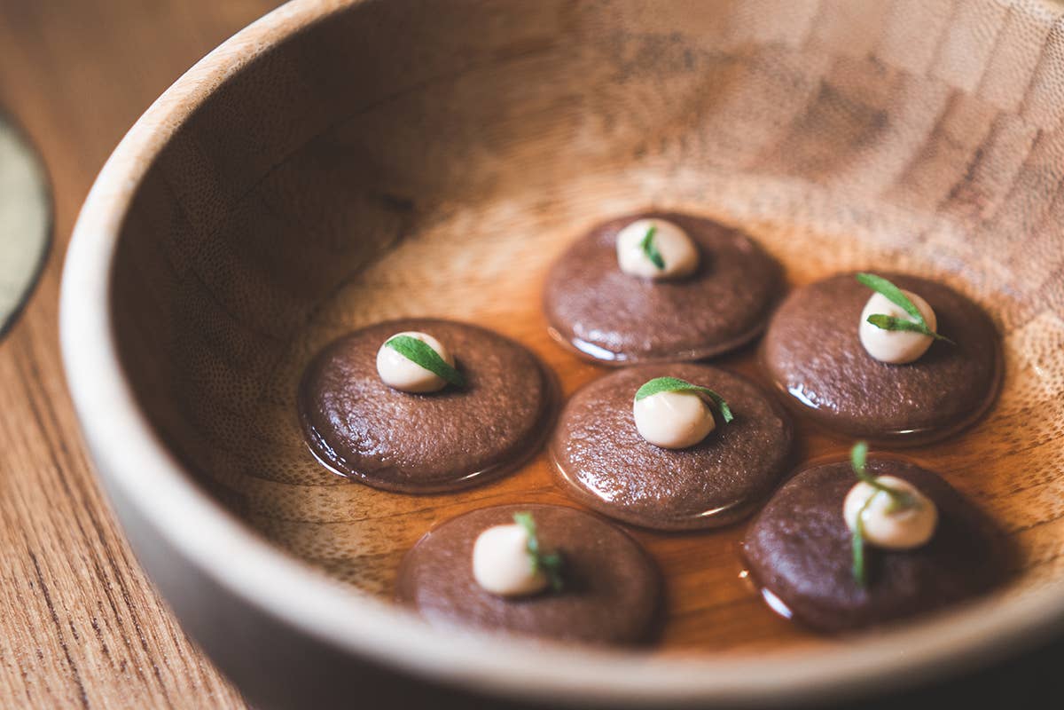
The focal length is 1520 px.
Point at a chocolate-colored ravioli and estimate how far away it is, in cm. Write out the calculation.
Location: (562, 615)
Endpoints: (400, 569), (660, 590)
Size in pixels = sqrt((660 - 400)**2 + (590 - 569)**2) = 261 px
Physical size ~ 4.4 cm
Distance = focal length * physical size / size in pixels = 1520 * 4.4 / 261 = 25.6 cm
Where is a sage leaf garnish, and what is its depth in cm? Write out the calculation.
Location: (880, 487)
Endpoints: (864, 586), (867, 443)
Size in pixels = sqrt((867 - 864)**2 + (586 - 443)**2) = 143 px
Physical size ~ 2.3 cm
Distance = focal length * physical size / size in pixels = 1520 * 2.3 / 143 = 24.4 cm
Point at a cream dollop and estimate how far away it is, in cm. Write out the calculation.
Location: (889, 518)
Endpoints: (845, 501), (934, 528)
Size in pixels = sqrt((934 - 845)**2 + (528 - 501)**2) = 93 px
Physical size ~ 1.5 cm
Distance = focal length * physical size / size in pixels = 1520 * 1.5 / 93 = 24.5 cm
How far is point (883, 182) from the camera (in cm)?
33.2
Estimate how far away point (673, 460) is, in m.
0.279
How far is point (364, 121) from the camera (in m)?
0.326
